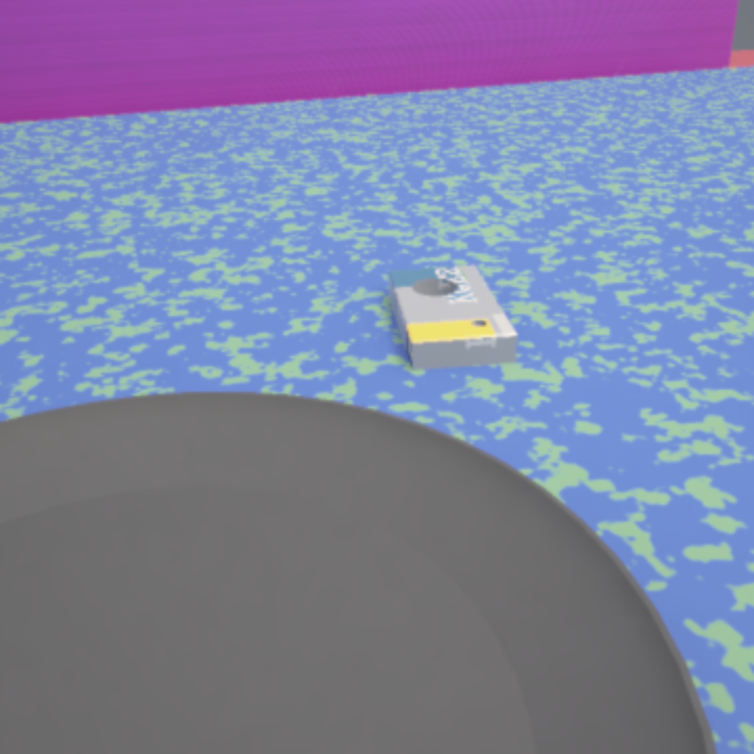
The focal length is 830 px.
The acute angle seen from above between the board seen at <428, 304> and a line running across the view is 84 deg.
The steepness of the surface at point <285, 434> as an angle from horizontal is 27 deg.
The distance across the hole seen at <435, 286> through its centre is 0.7 inches.
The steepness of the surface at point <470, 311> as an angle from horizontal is 1 deg.
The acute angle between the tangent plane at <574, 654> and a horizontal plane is 23 deg.
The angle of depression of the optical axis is 29 deg.
